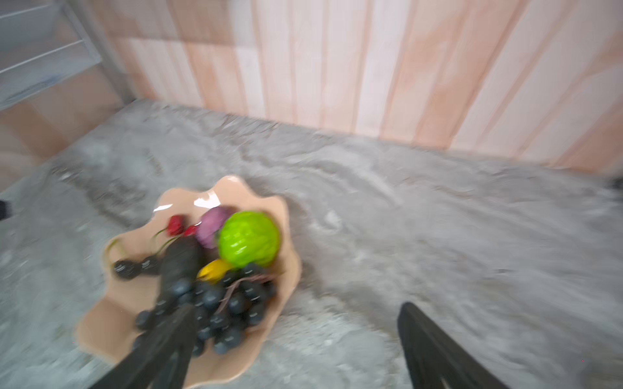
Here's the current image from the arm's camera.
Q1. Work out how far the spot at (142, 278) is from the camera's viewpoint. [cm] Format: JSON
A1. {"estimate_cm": 29}

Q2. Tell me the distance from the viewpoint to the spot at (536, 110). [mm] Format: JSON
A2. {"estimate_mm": 370}

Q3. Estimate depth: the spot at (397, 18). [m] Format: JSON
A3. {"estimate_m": 0.36}

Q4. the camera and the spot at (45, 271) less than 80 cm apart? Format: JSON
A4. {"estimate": true}

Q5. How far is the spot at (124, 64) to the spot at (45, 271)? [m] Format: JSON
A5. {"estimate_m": 0.56}

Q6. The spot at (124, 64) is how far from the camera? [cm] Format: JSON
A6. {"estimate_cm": 63}

